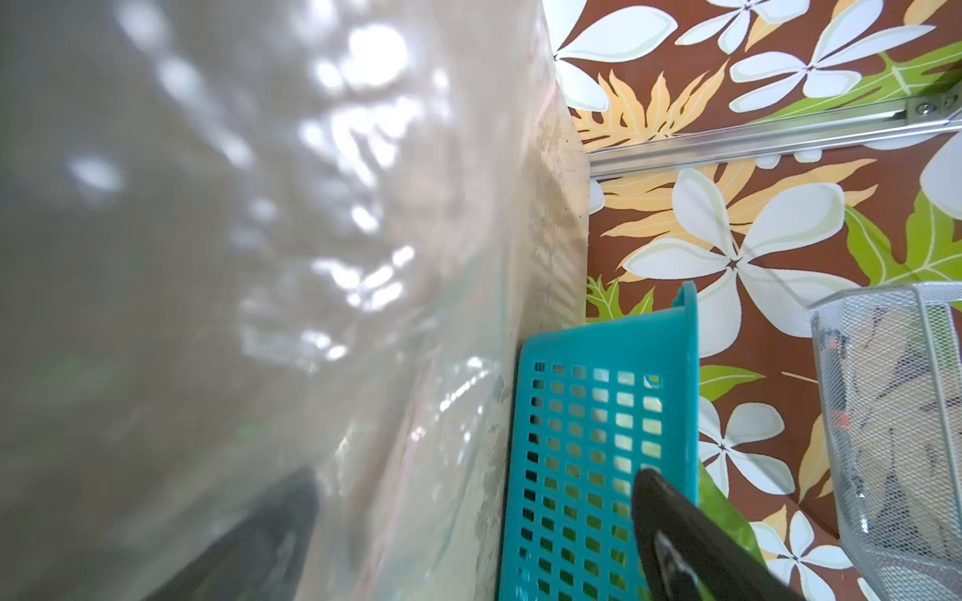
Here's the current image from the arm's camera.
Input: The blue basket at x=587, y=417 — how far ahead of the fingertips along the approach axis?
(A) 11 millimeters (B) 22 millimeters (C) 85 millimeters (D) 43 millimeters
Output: C
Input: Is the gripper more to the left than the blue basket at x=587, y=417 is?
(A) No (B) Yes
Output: B
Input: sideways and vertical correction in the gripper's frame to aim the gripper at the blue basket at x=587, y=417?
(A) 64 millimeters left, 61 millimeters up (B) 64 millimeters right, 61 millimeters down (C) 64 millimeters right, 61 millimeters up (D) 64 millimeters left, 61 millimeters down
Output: B
